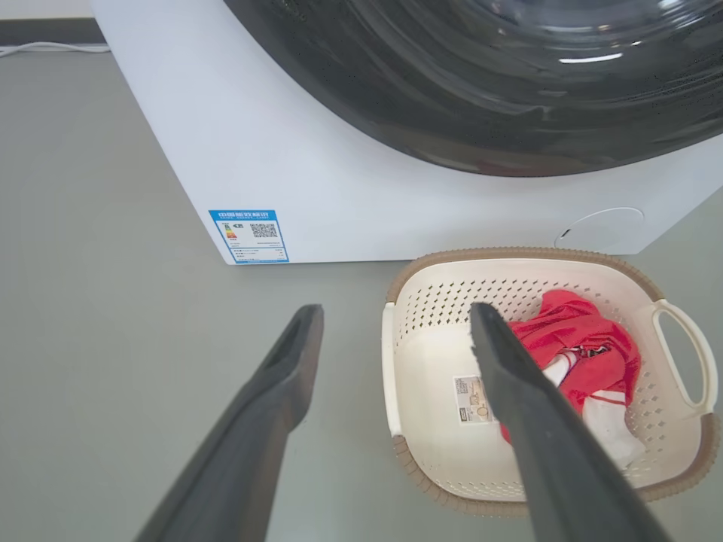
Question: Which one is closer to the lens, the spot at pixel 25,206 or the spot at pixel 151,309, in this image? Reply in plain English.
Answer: Weighing the spot at pixel 25,206 against the spot at pixel 151,309 for camera distance, the nearer is the spot at pixel 151,309.

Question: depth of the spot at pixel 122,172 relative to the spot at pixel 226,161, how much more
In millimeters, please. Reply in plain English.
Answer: How much farther the spot at pixel 122,172 is than the spot at pixel 226,161 from the camera: 278 millimeters.

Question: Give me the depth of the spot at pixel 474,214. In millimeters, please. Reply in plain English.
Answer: From the lens, the spot at pixel 474,214 is about 442 millimeters away.

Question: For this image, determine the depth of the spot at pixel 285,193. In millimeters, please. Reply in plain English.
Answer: From the viewpoint of this photo, the spot at pixel 285,193 is 395 millimeters away.

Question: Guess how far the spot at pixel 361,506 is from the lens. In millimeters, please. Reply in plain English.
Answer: The z-distance from the camera to the spot at pixel 361,506 is 389 millimeters.

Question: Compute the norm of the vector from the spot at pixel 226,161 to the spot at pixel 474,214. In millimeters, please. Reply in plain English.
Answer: The straight-line distance between the spot at pixel 226,161 and the spot at pixel 474,214 is 274 millimeters.

